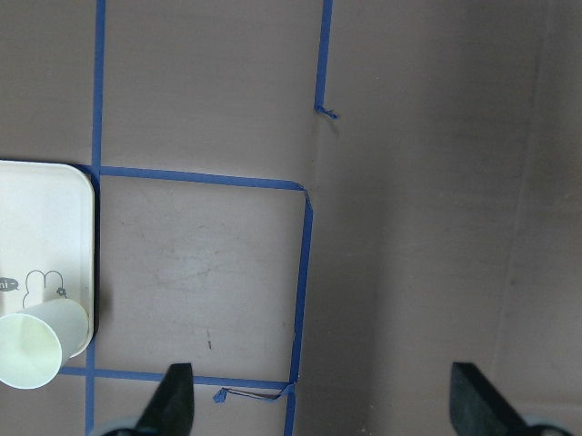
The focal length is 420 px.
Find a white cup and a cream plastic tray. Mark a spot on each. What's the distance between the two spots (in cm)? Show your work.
White cup: pixel (41, 335), depth ≈ 47.7 cm
Cream plastic tray: pixel (47, 199), depth ≈ 47.2 cm
Difference in the image plane ≈ 15.5 cm
Depth difference = 47.7 - 47.2 = 0.5 cm
Distance = √(difference in the image plane² + depth difference²) = √(15.5² + 0.5²) = 15.5 cm
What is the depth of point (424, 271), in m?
0.490
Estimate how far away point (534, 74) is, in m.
0.465
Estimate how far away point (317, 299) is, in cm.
49.3
